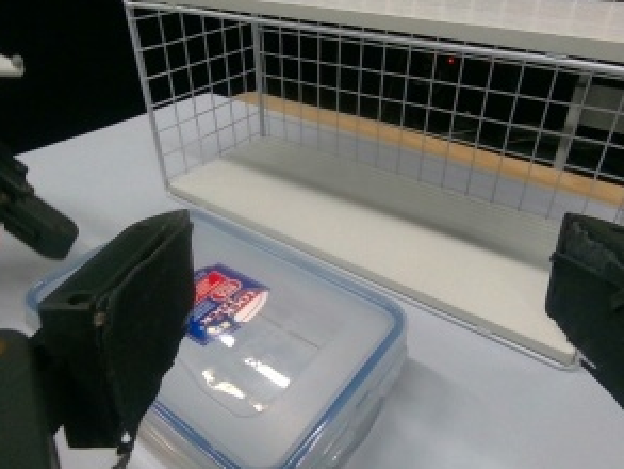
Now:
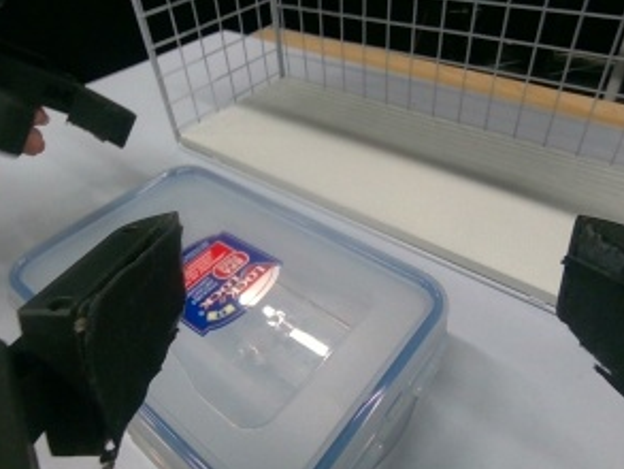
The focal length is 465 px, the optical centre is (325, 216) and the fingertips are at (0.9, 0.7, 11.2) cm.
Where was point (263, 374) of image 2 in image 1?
[255, 375]
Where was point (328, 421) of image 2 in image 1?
[309, 411]
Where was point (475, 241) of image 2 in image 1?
[431, 280]
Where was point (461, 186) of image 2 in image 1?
[420, 234]
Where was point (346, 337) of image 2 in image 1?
[323, 348]
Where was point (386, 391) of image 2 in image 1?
[356, 389]
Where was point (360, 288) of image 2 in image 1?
[335, 310]
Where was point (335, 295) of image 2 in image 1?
[314, 315]
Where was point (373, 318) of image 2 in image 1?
[345, 333]
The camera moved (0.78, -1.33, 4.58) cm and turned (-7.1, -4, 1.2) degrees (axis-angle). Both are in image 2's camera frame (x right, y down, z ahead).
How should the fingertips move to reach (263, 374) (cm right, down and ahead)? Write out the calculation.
Same point in image 1: (255, 375)
Lens distortion: small
Without the rotation = (255, 375) rotated by (7.1, 4, -1.2) degrees = (292, 313)
Disparity in y = 313 - 374 = -61 px
Pixels from centre = 313 - 216 = 97 px
Depth = (focal length * move down - pixels from centre * move ahead) / disparity = (465 * (-1.33) - 97 * 4.58) / (-61) = (-618.45 - 444.26) / (-61) = -1062.71 / (-61) = 17.4 cm
Right of the camera = (x - centre x) * depth / focal length = (263 - 325) * 17.4 / 465 = -2.3 cm
Down from the camera = (y - centre y) * depth / focal length = (374 - 216) * 17.4 / 465 = 5.9 cm
Offset = (right, down, depth) - fingertips = (-2.3, 5.9, 17.4) - (0.9, 0.7, 11.2) = (-3.2, 5.2, 6.2) cm
Between the fingers? no
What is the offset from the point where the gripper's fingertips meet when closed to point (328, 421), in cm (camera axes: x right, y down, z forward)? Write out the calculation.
Same point in image 1: (309, 411)
Lens distortion: small
Without the rotation = (309, 411) rotated by (7.1, 4, -1.2) degrees = (345, 346)
Disparity in y = 346 - 421 = -75 px
Pixels from centre = 346 - 216 = 130 px
Depth = (focal length * move down - pixels from centre * move ahead) / disparity = (465 * (-1.33) - 130 * 4.58) / (-75) = (-618.45 - 595.4) / (-75) = -1213.85 / (-75) = 16.2 cm
Right of the camera = (x - centre x) * depth / focal length = (328 - 325) * 16.2 / 465 = 0.1 cm
Down from the camera = (y - centre y) * depth / focal length = (421 - 216) * 16.2 / 465 = 7.1 cm
Offset = (right, down, depth) - fingertips = (0.1, 7.1, 16.2) - (0.9, 0.7, 11.2) = (-0.8, 6.4, 5.0) cm
Between the fingers? no
